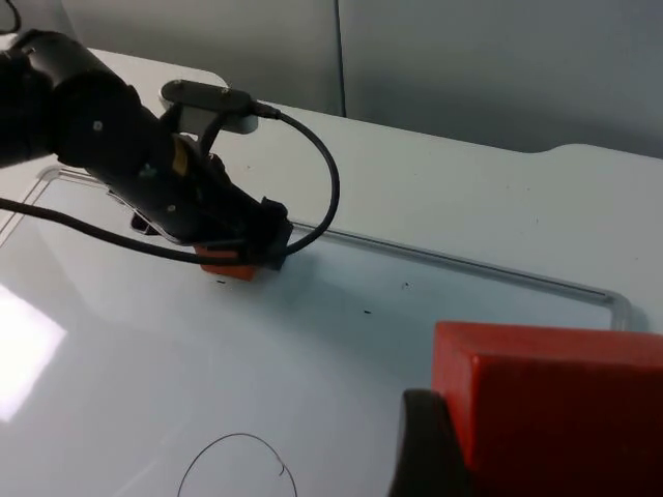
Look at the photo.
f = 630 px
Q1. Looking at this photo, is the spot at pixel (202, 350) or the spot at pixel (310, 121) farther from where the picture was taken?
A1. the spot at pixel (310, 121)

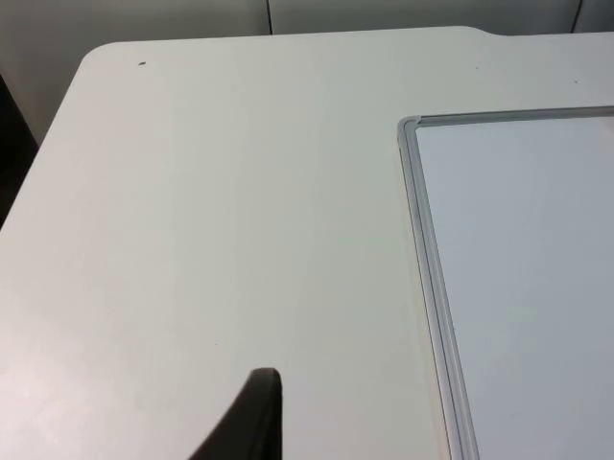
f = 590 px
Q2. Looking at this photo, is the spot at pixel (302, 62) or the spot at pixel (231, 178) farther from where the picture was taken?
A2. the spot at pixel (302, 62)

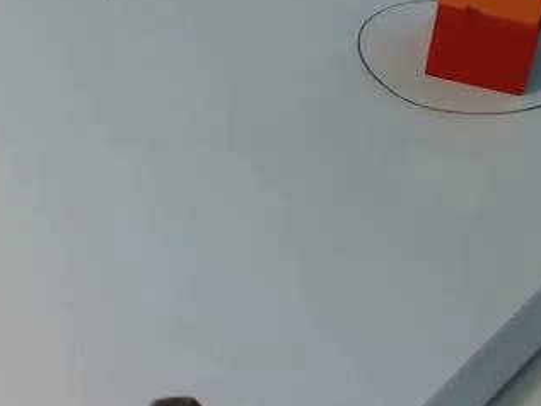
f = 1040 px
Q3. Looking at this photo, is the spot at pixel (180, 388) or the spot at pixel (169, 12) farther from where the picture was taken?
A3. the spot at pixel (169, 12)

